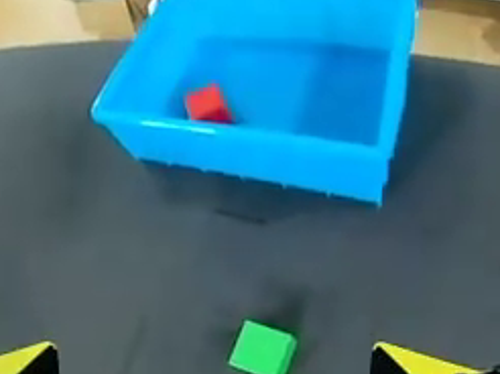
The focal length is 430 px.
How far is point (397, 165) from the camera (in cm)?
29.7
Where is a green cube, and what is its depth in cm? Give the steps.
Location: (263, 354)
Opposite edges: (237, 343), (291, 361)
Size in pixels = √((291 - 237)² + (361 - 343)²) = 57 px
True size ≈ 3.3 cm
Distance from the camera = focal length · true size / size in pixels = 430 · 3.3 / 57 = 24.9 cm
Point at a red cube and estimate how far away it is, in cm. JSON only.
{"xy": [204, 102], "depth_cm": 34.0}
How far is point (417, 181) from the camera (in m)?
0.286
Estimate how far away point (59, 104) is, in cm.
45.4
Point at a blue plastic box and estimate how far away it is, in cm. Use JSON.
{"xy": [307, 55], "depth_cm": 37.0}
